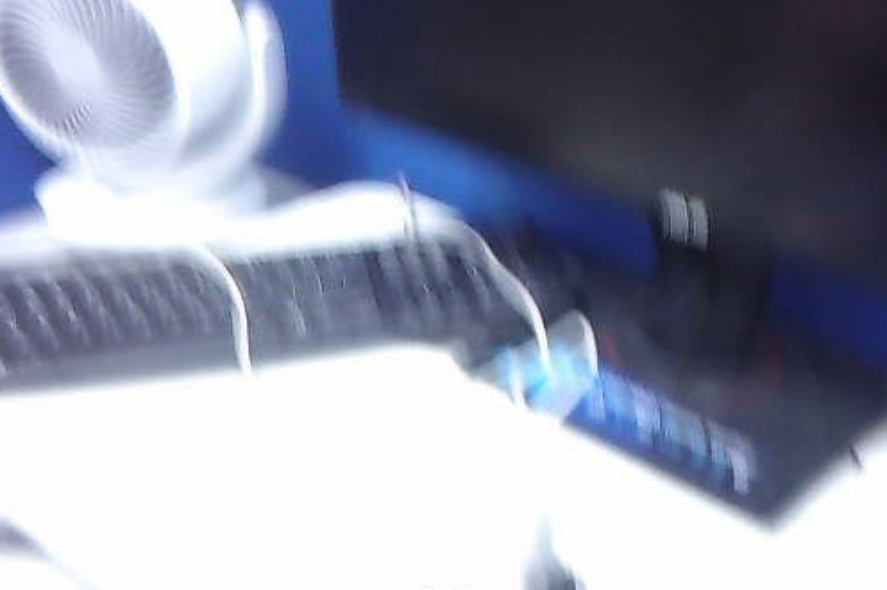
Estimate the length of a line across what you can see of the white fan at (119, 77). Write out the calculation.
Actual span ≈ 24.3 cm
Opposite edges: (14, 119), (272, 18)
Span in pixels = √((272 − 14)² + (119 − 18)²) = 277 px
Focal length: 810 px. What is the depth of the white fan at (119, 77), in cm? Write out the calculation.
Depth = focal length × actual span / span in pixels = 810 × 24.3 / 277 = 71.1 cm
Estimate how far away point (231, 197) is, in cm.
77.6
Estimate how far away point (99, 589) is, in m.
0.397
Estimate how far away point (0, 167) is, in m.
0.777
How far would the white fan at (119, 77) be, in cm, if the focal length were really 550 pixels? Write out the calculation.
Depth = focal length × actual span / span in pixels = 550 × 24.3 / 277 = 48.2 cm
